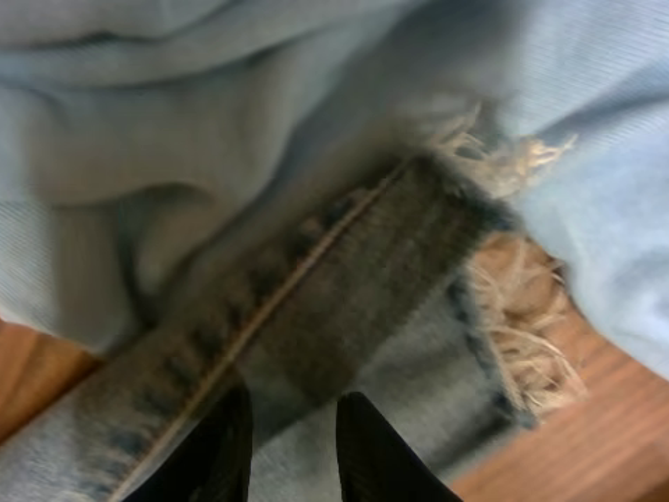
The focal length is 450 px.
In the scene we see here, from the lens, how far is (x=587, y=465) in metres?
0.15

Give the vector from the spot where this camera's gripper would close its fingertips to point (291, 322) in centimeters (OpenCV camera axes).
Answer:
(0.0, -1.9, 0.5)

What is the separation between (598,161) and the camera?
0.339 feet

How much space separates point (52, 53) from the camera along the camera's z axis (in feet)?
0.24

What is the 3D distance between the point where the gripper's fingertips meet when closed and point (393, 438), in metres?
0.03

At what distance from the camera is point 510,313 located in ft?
0.40

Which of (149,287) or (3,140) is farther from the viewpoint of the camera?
(149,287)

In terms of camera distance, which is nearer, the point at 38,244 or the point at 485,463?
the point at 38,244

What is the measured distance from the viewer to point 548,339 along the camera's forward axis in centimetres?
12.9

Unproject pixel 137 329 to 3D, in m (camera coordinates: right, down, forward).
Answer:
(-0.047, 0.019, 0.103)

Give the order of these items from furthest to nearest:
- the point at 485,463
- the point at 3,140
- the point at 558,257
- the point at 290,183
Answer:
the point at 485,463 > the point at 558,257 > the point at 290,183 > the point at 3,140

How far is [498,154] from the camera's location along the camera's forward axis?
0.09 metres

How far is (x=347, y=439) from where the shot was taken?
0.273 ft

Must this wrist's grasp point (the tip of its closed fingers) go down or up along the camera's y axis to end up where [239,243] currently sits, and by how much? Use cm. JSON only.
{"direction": "up", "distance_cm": 3.6}

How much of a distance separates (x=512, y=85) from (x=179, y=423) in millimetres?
101

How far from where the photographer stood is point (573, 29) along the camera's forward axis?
0.260ft

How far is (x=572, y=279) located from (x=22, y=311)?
0.428 ft

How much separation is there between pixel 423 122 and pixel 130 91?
56mm

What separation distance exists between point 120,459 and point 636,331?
140 mm

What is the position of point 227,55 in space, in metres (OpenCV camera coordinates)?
(-0.019, -0.035, 0.078)

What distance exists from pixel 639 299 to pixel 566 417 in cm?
4.3

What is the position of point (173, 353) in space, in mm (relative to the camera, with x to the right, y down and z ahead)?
(-37, 24, 102)

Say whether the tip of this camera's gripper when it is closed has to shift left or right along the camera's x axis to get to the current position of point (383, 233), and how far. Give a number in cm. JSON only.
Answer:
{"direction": "right", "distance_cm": 1.9}

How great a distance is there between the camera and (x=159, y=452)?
10.8 centimetres

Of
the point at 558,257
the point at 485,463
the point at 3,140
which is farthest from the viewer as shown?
the point at 485,463

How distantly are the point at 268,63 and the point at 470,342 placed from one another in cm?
8.7

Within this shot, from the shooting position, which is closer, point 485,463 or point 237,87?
point 237,87
